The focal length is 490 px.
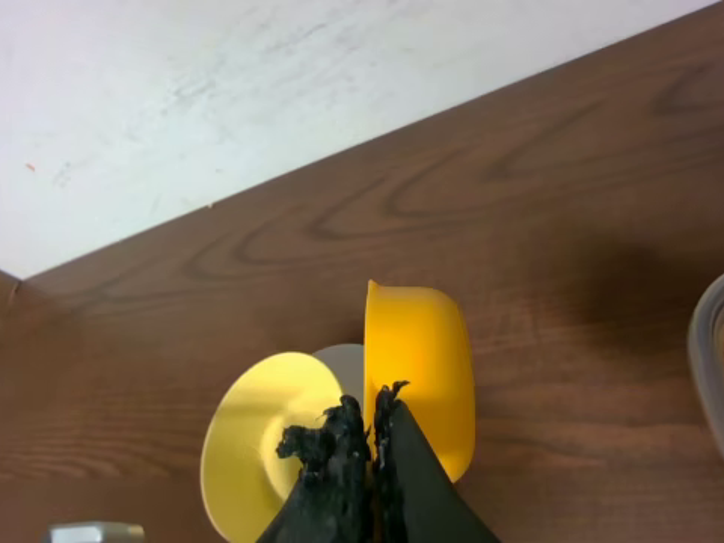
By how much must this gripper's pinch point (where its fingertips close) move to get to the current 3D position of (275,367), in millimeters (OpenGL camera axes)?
(-59, -32, -243)

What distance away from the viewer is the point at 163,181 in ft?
2.094

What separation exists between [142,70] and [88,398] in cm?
39.1

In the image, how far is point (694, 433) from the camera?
0.868ft

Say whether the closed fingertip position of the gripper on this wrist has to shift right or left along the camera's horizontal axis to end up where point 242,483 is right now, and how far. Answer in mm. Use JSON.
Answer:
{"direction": "left", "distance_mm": 81}

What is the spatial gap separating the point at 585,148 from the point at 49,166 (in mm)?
640

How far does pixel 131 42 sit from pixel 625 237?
472 mm

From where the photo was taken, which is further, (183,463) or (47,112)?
(47,112)

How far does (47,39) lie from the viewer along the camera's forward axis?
1.554ft

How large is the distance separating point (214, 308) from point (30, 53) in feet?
1.054

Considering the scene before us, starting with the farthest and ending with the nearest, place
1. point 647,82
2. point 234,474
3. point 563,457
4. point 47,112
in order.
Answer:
point 47,112, point 647,82, point 234,474, point 563,457

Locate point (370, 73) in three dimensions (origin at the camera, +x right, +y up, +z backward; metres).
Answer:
(0.008, 0.194, -0.477)

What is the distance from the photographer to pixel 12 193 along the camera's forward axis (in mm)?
686

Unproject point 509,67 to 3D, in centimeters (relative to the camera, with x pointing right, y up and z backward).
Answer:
(13.9, 19.3, -46.0)

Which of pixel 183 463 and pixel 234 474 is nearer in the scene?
pixel 234 474

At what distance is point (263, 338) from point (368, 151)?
231 millimetres

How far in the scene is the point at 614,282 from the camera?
0.328 meters

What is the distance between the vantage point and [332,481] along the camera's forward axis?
0.228 feet

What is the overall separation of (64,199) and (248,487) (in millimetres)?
555

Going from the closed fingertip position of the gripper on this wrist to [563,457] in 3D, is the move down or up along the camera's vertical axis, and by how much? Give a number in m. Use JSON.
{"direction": "down", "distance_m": 0.077}

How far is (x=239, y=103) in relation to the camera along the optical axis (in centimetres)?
52.0

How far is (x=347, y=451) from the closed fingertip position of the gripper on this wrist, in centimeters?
1.7

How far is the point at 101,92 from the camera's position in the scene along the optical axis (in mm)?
523

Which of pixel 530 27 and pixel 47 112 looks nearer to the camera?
pixel 530 27

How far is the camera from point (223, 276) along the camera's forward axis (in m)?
0.569

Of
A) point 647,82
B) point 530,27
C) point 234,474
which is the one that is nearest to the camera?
point 234,474

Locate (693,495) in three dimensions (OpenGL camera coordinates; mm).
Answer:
(171, -115, -252)
